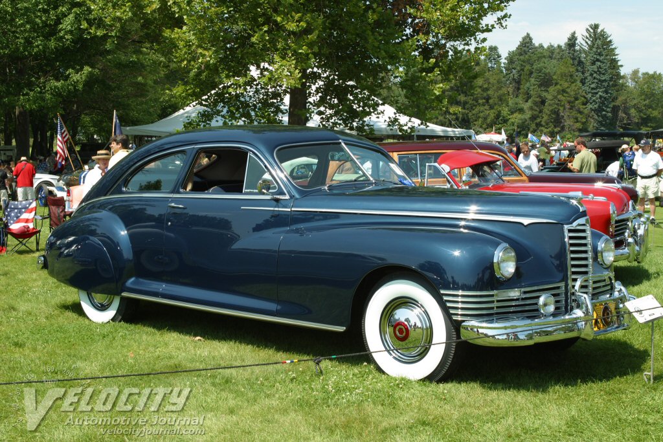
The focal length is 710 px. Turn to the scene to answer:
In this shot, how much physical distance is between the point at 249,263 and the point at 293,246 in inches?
18.4

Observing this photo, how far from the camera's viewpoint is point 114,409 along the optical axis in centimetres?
471

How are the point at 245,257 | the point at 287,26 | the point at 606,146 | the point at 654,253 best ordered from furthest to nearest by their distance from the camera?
the point at 606,146 > the point at 287,26 > the point at 654,253 > the point at 245,257

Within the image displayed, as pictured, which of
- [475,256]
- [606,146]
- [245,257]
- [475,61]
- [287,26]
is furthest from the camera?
[606,146]

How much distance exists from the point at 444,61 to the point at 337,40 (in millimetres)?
3244

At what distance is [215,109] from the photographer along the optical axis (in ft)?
66.2

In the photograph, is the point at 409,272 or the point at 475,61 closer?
the point at 409,272

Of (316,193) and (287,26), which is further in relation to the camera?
(287,26)

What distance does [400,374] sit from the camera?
17.0 feet

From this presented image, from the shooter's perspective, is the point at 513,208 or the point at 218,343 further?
the point at 218,343

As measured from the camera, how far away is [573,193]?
27.9 ft

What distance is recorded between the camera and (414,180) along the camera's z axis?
35.5 feet

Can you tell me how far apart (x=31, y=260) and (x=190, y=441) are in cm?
821

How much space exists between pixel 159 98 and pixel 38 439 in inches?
1601

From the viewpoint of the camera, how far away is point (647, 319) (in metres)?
4.95

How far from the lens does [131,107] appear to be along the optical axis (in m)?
39.5

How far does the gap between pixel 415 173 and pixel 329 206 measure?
5.99 metres

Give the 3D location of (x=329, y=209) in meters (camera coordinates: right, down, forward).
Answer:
(-0.02, -0.09, 5.53)

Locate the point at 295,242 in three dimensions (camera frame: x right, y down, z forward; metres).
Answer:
(-0.28, 0.17, 5.54)

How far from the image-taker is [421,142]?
1174 cm

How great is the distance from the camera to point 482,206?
16.7 feet

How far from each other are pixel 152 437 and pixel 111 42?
25.0 metres

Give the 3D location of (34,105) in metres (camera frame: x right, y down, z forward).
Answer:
(-12.53, -4.89, 30.17)
